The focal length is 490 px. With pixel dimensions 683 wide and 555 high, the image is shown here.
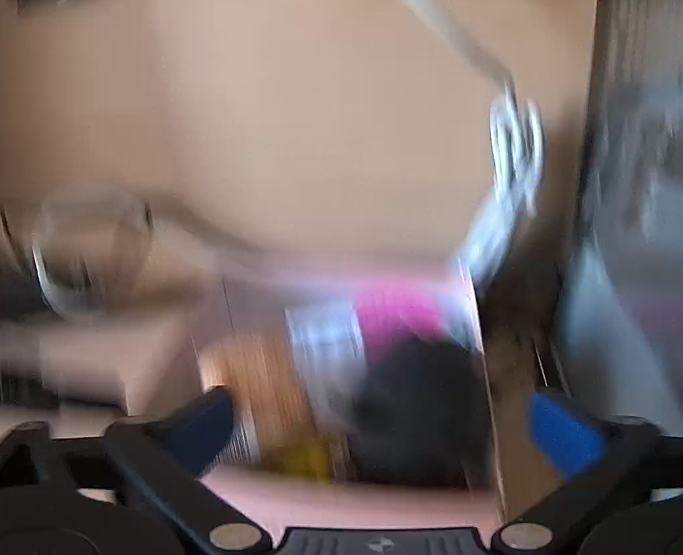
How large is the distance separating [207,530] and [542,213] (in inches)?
13.21

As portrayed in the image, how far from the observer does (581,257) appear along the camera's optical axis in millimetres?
275

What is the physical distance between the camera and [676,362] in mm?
165

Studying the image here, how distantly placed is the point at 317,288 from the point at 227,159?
0.425 ft

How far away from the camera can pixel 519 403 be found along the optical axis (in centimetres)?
32.7

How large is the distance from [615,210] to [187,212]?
331 mm

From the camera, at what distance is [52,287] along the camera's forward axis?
1.253 feet

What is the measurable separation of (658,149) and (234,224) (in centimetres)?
32.3

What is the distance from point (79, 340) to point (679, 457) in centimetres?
43.6

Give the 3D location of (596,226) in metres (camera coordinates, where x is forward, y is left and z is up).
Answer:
(0.262, -0.149, 0.031)

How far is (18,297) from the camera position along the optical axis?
39.5 cm

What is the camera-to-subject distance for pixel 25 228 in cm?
45.3

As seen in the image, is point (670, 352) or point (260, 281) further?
point (260, 281)

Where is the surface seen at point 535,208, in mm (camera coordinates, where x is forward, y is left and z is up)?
(339, -141, 50)

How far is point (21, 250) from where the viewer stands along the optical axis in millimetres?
468

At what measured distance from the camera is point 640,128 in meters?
0.208

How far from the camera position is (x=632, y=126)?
0.726ft

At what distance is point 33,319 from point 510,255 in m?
0.425

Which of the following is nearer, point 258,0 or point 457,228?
point 258,0

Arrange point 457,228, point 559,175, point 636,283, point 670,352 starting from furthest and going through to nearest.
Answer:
point 457,228 → point 559,175 → point 636,283 → point 670,352

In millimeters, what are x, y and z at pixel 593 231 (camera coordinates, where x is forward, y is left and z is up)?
(265, -149, 28)

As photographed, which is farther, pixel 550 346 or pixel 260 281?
pixel 260 281

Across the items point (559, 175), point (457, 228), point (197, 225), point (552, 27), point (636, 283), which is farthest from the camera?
point (197, 225)
